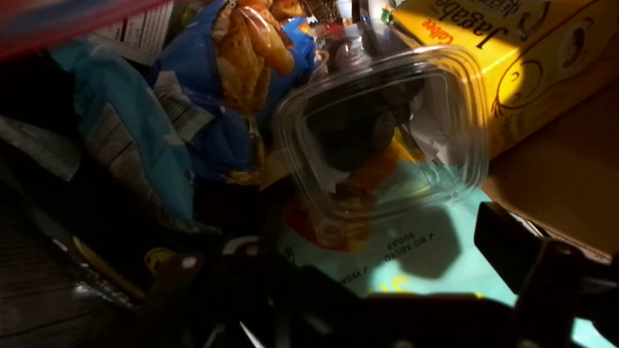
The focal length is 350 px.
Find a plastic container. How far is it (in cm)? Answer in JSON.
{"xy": [379, 128], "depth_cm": 26.7}
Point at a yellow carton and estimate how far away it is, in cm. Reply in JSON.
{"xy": [542, 44], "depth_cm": 22.3}
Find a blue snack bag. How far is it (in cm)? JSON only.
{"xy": [230, 65], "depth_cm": 22.9}
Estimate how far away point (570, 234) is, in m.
0.238
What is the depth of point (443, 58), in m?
0.197
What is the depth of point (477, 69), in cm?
20.5
